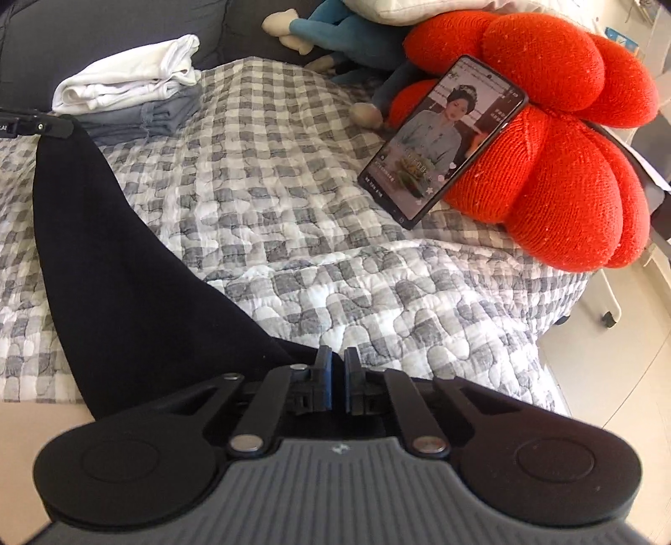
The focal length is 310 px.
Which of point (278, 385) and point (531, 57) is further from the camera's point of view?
point (531, 57)

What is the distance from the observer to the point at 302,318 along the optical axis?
0.184m

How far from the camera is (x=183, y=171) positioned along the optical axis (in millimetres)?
268

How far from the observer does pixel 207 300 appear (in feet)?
0.438

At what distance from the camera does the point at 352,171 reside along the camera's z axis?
0.295 meters

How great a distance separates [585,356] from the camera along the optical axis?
0.713 m

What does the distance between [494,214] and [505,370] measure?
138 millimetres

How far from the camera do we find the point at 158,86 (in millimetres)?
266

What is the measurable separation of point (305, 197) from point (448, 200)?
13.0 cm

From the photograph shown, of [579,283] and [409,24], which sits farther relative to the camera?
[579,283]

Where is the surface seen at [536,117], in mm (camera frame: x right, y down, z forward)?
(190, -154, 225)

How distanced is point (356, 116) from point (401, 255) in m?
0.198

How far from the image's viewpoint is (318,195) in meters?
0.271

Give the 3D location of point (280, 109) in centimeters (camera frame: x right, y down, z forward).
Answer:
(-7.5, -22.2, 36.3)

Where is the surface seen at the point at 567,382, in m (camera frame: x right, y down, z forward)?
(0.631, 0.286, 0.651)

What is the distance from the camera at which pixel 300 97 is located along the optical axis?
1.249ft

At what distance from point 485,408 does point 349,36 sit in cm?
50.6

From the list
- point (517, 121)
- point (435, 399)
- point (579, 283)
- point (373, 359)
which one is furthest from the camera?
point (579, 283)

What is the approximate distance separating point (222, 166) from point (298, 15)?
38.7 centimetres

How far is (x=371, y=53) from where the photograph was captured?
0.403m

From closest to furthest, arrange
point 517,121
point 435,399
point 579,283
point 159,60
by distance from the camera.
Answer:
point 435,399
point 517,121
point 159,60
point 579,283

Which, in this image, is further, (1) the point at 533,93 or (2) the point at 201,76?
(2) the point at 201,76

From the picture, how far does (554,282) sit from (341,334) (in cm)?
30.8
